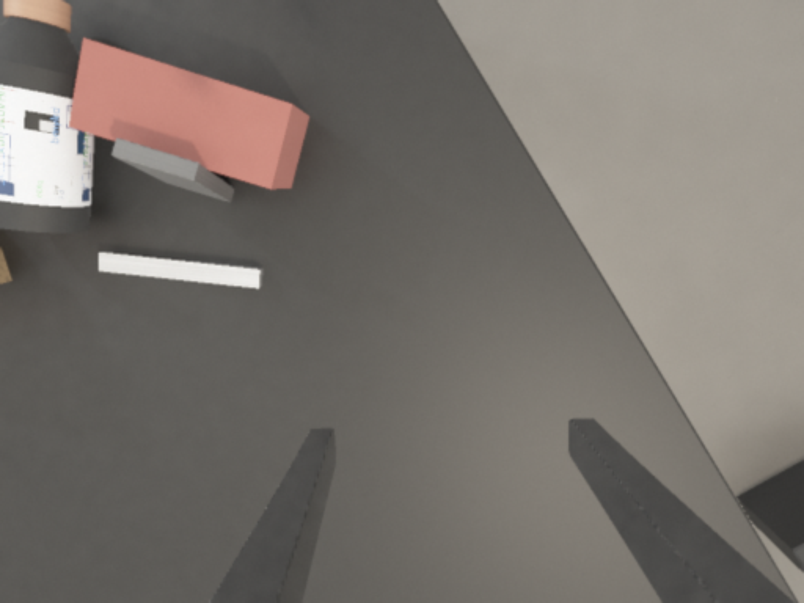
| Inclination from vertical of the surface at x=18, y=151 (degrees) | 72° |
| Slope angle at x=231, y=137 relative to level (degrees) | 0° |
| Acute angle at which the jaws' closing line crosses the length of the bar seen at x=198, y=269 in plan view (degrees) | 9° |
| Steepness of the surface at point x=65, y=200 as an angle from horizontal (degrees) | 64° |
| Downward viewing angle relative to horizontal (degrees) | 78° |
